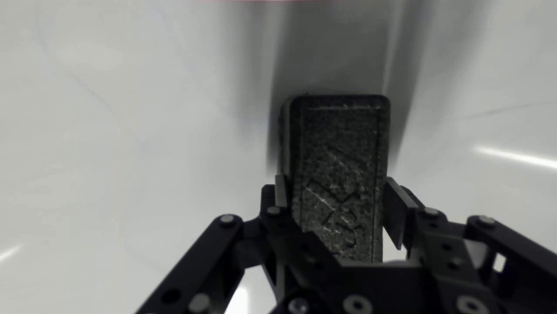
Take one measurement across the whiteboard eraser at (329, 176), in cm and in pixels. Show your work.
Actual span ≈ 4.9 cm
Endpoints: (288, 175), (384, 179)
Span in the image = √((384 − 288)² + (179 − 175)²) = 96 px
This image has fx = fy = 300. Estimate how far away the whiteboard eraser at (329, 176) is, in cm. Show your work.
Distance from the camera = focal length × actual span ÷ span in the image = 300 × 4.9 ÷ 96 = 15.3 cm
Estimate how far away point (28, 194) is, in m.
0.167
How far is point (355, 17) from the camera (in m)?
0.158
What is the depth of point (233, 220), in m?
0.117
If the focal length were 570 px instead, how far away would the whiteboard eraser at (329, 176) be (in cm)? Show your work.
Distance from the camera = focal length × actual span ÷ span in the image = 570 × 4.9 ÷ 96 = 29.1 cm
